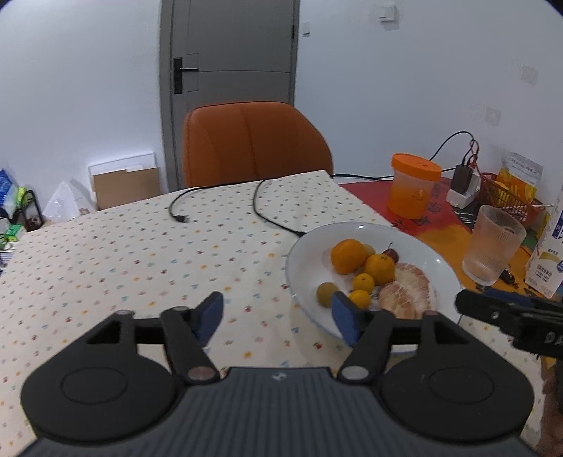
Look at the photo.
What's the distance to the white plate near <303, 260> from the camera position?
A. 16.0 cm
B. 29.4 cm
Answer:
B. 29.4 cm
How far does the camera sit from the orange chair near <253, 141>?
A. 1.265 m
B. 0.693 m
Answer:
B. 0.693 m
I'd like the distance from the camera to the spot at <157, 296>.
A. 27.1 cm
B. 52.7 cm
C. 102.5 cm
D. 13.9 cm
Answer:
A. 27.1 cm
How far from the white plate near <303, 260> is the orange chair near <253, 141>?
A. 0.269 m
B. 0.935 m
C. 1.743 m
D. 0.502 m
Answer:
D. 0.502 m
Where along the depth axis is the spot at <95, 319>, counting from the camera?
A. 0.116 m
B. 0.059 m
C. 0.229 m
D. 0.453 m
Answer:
C. 0.229 m
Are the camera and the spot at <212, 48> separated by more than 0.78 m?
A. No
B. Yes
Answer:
B. Yes
